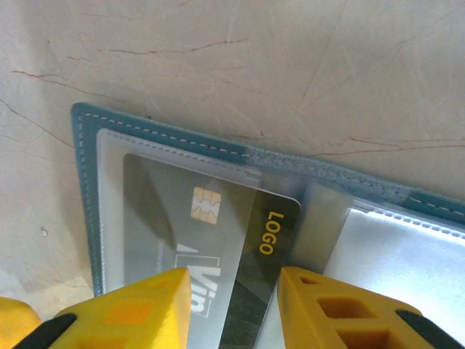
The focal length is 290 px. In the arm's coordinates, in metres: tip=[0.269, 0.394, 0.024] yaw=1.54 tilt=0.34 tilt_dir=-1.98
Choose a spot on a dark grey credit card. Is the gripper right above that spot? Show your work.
Dark grey credit card: at (189, 218)
Spot straight below the gripper: (233, 283)
Error right in the picture ≈ -0.013 m
Error up in the picture ≈ 0.023 m
Picture right, in the arm's axes = (cos(yaw), sin(yaw)) = (cos(1.54), sin(1.54)) = (0.031, 1.000)
Picture up, in the arm's axes = (-sin(yaw), cos(yaw)) = (-1.000, 0.031)
Move = error right × picture right + error up × picture up = -0.013 × (0.031, 1.000) + 0.023 × (-1.000, 0.031) = (-0.023, -0.012) m
New position = tip + move = (0.269, 0.394) + (-0.023, -0.012) = (0.246, 0.382) m
Length of the move = √((-0.023)² + (-0.012)²) = 0.026 m
Lined up (within 0.02 m)? 0.026 ≥ 0.02, so no
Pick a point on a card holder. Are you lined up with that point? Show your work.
Card holder: at (383, 236)
Spot straight below the gripper: (233, 283)
Error right in the picture ≈ 0.040 m
Error up in the picture ≈ 0.025 m
Picture right, in the arm's axes = (cos(yaw), sin(yaw)) = (cos(1.54), sin(1.54)) = (0.031, 1.000)
Picture up, in the arm's axes = (-sin(yaw), cos(yaw)) = (-1.000, 0.031)
Move = error right × picture right + error up × picture up = 0.040 × (0.031, 1.000) + 0.025 × (-1.000, 0.031) = (-0.024, 0.041) m
New position = tip + move = (0.269, 0.394) + (-0.024, 0.041) = (0.245, 0.435) m
Length of the move = √((-0.024)² + 0.041²) = 0.048 m
Lined up (within 0.02 m)? 0.048 ≥ 0.02, so no
